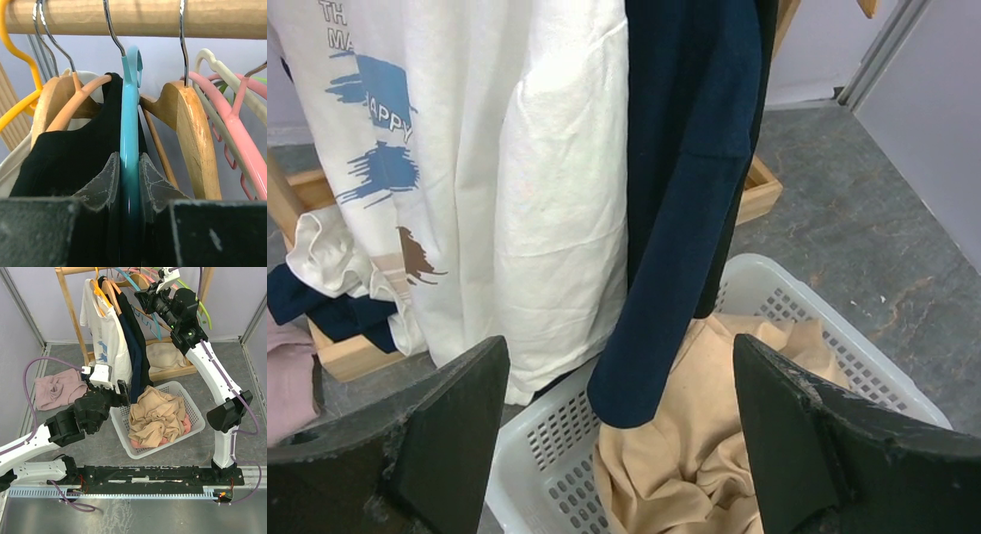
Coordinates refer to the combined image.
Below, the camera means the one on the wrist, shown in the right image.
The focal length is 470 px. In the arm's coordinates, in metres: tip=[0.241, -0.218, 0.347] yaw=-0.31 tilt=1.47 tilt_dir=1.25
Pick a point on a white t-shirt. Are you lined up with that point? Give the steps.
White t-shirt: pixel (512, 178)
Where the gripper would land, going straight down: (557, 507)
Offset right in the image ≈ -0.043 m
Offset up in the image ≈ 0.071 m
Image right, in the arm's axes = (cos(yaw), sin(yaw)) = (cos(-0.31), sin(-0.31)) = (0.952, -0.305)
Image up, in the arm's axes = (-sin(yaw), cos(yaw)) = (0.305, 0.952)
Move = offset right × image right + offset up × image up = -0.043 × (0.952, -0.305) + 0.071 × (0.305, 0.952) = (-0.019, 0.081) m
Goal = tip + move = (0.241, -0.218) + (-0.019, 0.081) = (0.222, -0.137) m
Distance to move = √((-0.019)² + 0.081²) = 0.083 m
Lined up (within 0.02 m)? 0.083 ≥ 0.02, so no
